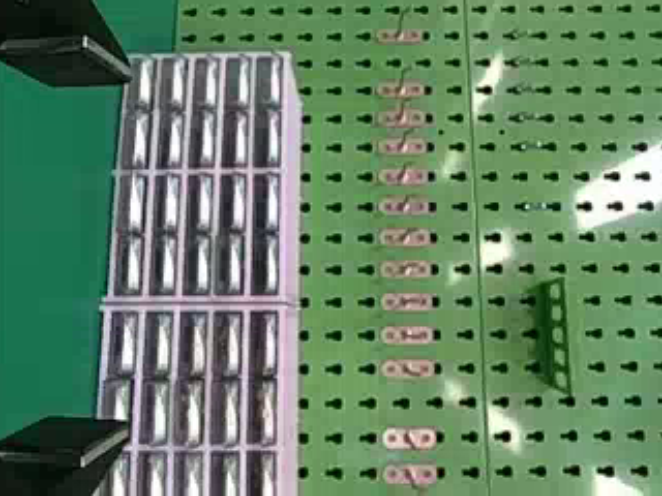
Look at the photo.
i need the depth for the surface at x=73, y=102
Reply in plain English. Measured from the camera, the surface at x=73, y=102 is 49.9cm away.
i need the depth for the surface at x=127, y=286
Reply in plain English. Measured from the camera, the surface at x=127, y=286 is 54.7cm away.
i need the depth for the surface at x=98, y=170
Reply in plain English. Measured from the camera, the surface at x=98, y=170 is 54.5cm away.
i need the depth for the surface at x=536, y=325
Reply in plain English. Measured from the camera, the surface at x=536, y=325 is 66.3cm away.
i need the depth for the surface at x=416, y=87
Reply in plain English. Measured from the camera, the surface at x=416, y=87 is 73.2cm away.
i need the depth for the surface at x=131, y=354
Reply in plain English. Measured from the camera, the surface at x=131, y=354 is 53.0cm away.
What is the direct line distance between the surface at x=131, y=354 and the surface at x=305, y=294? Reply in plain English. Straight-line distance, the surface at x=131, y=354 to the surface at x=305, y=294: 25.6cm.
